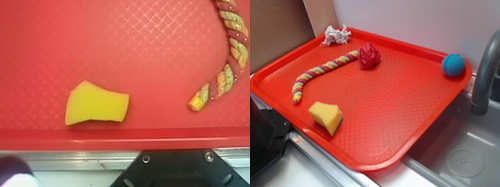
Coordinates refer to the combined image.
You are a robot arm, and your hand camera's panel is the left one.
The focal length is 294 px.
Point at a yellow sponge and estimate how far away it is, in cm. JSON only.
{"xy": [97, 104], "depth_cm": 28.3}
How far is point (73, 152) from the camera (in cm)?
29.2
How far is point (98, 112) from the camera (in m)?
0.28
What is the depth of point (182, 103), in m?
0.30
